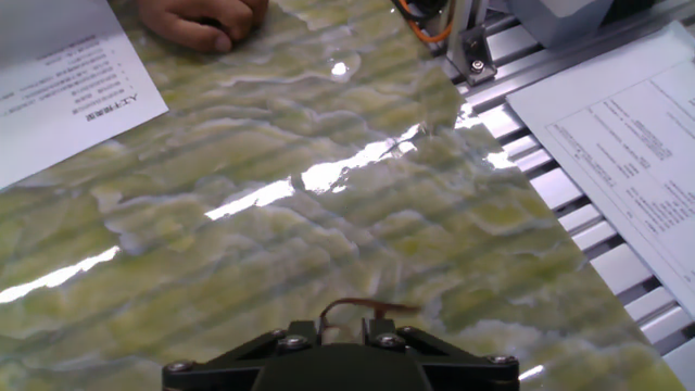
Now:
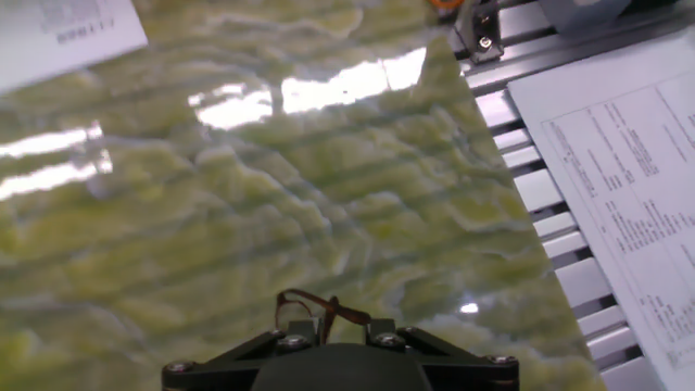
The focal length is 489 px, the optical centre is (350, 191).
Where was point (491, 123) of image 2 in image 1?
[497, 134]
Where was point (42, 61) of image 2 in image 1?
[74, 141]
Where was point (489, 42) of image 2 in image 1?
[481, 64]
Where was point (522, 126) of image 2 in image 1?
[528, 133]
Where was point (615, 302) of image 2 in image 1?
[659, 283]
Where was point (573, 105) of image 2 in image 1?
[574, 107]
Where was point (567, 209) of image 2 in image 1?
[589, 201]
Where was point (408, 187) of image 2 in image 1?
[428, 202]
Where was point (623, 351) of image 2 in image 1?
[681, 331]
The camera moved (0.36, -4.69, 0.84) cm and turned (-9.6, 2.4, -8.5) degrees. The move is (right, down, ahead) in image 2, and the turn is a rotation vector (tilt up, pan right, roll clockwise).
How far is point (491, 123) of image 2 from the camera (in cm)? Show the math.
Match in image 1: (497, 134)
Lens distortion: small
Without the rotation = (497, 134) rotated by (9.6, -2.4, 8.5) degrees = (492, 72)
Parallax in y = 72 - 123 = -51 px
Pixels from centre = 72 - 191 = -119 px
Depth = (focal length * move down - pixels from centre * move ahead) / parallax = (489 * (-4.69) - (-119) * 0.84) / (-51) = (-2293.41 - (-99.96)) / (-51) = -2193.45 / (-51) = 43.0 cm
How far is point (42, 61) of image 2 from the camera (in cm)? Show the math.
Match in image 1: (74, 141)
Lens distortion: small
Without the rotation = (74, 141) rotated by (9.6, -2.4, 8.5) degrees = (52, 9)
Parallax in y = 9 - 61 = -52 px
Pixels from centre = 9 - 191 = -182 px
Depth = (focal length * move down - pixels from centre * move ahead) / parallax = (489 * (-4.69) - (-182) * 0.84) / (-52) = (-2293.41 - (-152.88)) / (-52) = -2140.53 / (-52) = 41.2 cm
